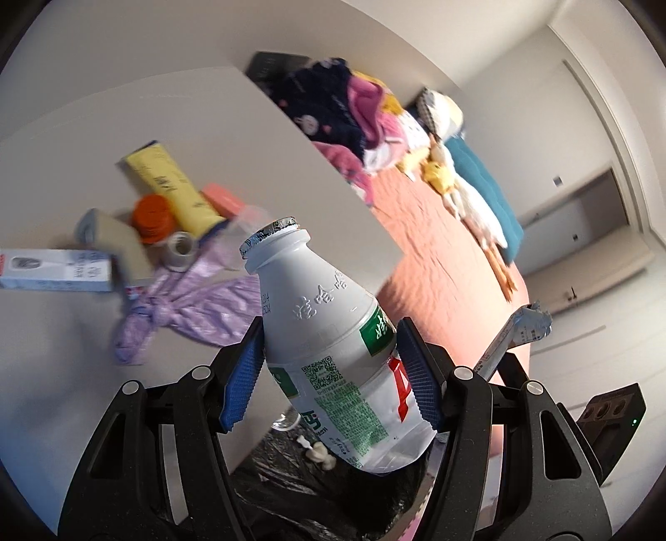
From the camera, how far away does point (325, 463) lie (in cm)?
44.1

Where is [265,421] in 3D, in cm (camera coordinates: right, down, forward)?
(-6.3, 14.2, 19.6)

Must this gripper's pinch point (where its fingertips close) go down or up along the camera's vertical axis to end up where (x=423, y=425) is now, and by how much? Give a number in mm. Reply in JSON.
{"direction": "down", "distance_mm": 46}

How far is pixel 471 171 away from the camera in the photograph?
152.9cm

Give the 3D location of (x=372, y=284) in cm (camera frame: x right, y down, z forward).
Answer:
(5.1, 2.5, 34.1)

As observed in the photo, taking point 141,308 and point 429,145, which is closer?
point 141,308

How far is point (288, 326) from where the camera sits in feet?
0.317

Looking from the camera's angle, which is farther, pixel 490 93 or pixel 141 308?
pixel 490 93

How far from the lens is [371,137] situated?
518mm

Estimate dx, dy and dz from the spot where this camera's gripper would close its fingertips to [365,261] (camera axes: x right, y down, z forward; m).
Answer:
(0.043, -0.040, 0.221)

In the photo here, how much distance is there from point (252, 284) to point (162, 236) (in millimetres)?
98

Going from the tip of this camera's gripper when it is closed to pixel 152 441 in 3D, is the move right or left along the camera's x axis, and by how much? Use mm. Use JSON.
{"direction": "left", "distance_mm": 53}

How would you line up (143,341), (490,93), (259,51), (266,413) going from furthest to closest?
(490,93), (259,51), (266,413), (143,341)

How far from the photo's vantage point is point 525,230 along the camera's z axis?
322.5 cm

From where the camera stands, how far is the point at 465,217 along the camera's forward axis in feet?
4.541

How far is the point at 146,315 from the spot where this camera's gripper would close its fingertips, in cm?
15.1

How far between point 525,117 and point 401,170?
2021 mm

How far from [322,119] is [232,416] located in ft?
1.779

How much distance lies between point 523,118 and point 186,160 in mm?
2941

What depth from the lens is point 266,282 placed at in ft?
0.336

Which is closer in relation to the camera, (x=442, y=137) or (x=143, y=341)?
(x=143, y=341)

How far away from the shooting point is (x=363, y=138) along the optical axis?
50.3 cm

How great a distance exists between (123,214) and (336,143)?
1.405 ft

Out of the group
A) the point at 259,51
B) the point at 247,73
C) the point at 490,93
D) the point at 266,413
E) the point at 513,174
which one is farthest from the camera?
the point at 513,174

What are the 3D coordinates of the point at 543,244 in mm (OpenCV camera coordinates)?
(3364, -331, 3108)

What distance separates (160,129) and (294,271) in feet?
0.994

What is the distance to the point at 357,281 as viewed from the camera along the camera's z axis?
32.8cm
